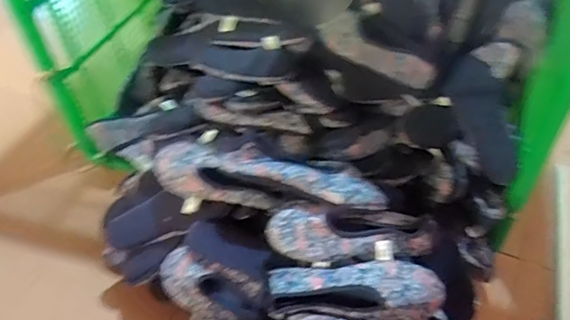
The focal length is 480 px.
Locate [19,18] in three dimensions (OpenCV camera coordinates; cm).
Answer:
(-56.0, -29.8, 103.5)

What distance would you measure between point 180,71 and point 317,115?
42.8 cm

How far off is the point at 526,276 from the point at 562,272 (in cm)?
6.9

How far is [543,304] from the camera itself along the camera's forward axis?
37.39 inches

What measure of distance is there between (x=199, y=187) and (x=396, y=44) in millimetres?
506

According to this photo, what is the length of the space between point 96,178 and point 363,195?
28.76 inches

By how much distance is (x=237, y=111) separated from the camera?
951 mm

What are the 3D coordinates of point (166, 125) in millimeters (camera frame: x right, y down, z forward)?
(-261, -75, 1070)

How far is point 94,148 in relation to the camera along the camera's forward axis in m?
1.20

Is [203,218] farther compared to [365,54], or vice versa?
[365,54]

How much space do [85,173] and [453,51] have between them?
2.939ft

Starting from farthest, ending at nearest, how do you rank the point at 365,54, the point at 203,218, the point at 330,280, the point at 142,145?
1. the point at 142,145
2. the point at 365,54
3. the point at 203,218
4. the point at 330,280

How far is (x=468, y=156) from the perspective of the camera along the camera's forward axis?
0.91 meters

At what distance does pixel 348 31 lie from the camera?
3.254 ft

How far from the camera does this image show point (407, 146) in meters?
0.92

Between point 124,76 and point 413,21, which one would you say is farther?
point 124,76

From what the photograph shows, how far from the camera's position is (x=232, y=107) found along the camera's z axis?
0.95 meters

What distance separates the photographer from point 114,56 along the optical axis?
4.237ft

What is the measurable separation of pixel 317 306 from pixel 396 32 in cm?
58.6

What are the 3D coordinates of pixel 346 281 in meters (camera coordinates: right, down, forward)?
(0.090, 0.179, 0.709)

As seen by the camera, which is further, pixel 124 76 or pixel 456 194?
pixel 124 76

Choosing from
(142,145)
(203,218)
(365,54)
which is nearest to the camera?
(203,218)

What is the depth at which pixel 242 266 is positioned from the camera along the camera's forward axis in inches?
31.68
